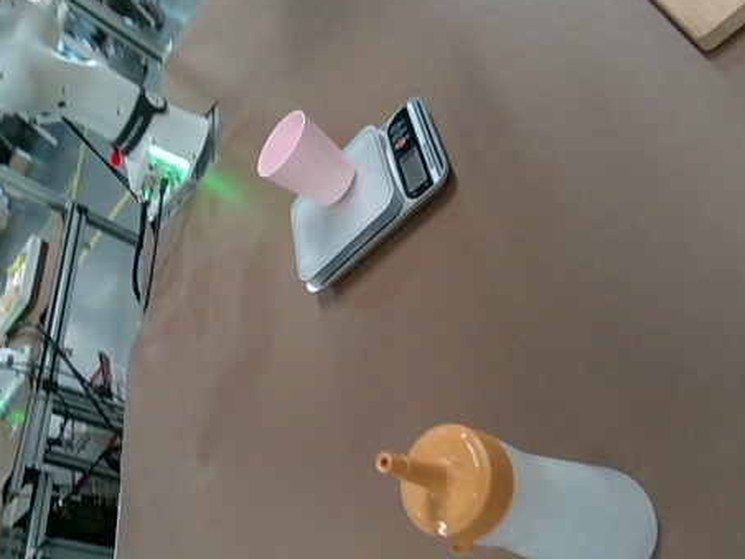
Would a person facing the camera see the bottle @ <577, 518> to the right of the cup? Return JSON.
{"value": "no"}

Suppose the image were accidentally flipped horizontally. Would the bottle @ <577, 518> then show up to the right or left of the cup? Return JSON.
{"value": "left"}

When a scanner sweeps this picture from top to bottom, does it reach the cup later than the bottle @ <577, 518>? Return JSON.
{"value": "no"}

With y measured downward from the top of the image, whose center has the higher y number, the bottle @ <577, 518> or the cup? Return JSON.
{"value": "the bottle"}

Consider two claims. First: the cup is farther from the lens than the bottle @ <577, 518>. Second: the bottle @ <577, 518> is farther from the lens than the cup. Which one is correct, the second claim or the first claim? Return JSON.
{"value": "the first claim"}

